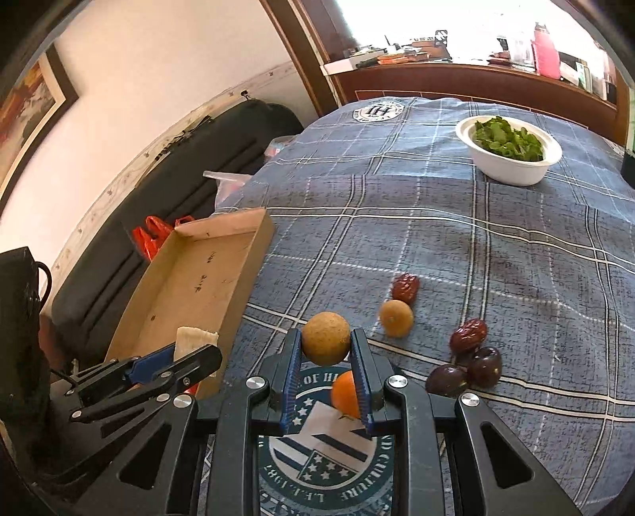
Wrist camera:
- Which is closer to the camera if you compare the spot at pixel (143, 241) and the spot at pixel (385, 332)? Tell me briefly.
- The spot at pixel (385, 332) is the nearer one.
- depth of the spot at pixel (285, 388)
Round it. Tell me briefly.
- Somewhere near 8 centimetres.
- How much farther off is the spot at pixel (203, 93) than the spot at pixel (456, 415)? Round it. Tell me briefly.
- Estimated 91 centimetres.
- How much distance separates the camera from the spot at pixel (448, 314)? Round it. Tell me briefly.
- 17 centimetres from the camera.
